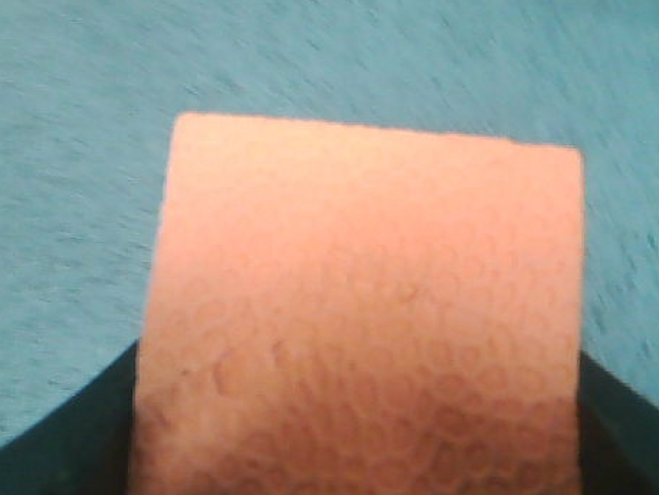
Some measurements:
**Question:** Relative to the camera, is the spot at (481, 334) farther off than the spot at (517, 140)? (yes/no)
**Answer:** no

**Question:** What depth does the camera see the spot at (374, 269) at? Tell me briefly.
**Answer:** The distance from the camera to the spot at (374, 269) is 3.7 inches.

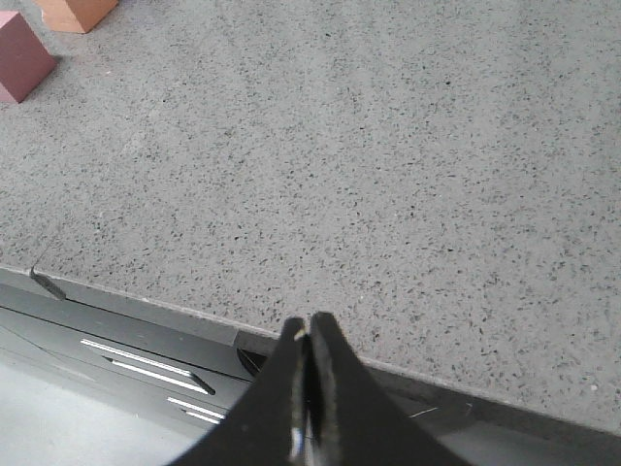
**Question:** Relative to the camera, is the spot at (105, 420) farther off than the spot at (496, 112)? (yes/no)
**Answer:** yes

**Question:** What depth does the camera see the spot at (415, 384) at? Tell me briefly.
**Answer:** The distance from the camera to the spot at (415, 384) is 9.3 inches.

